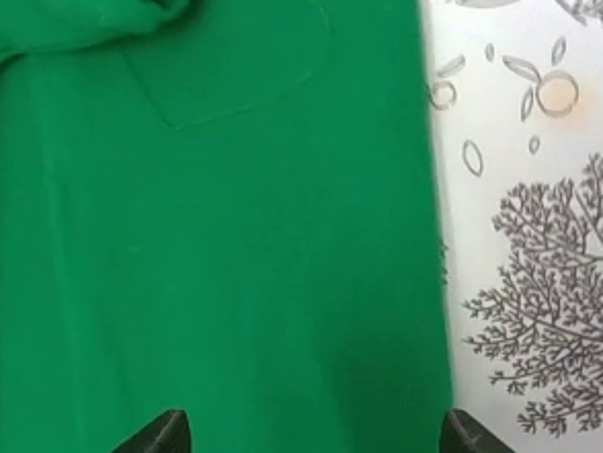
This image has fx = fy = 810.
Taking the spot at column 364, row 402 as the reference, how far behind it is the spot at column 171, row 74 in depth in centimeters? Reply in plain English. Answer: About 3 centimeters.
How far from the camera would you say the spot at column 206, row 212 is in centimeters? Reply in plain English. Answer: Around 21 centimeters.
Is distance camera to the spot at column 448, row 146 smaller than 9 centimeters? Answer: No.
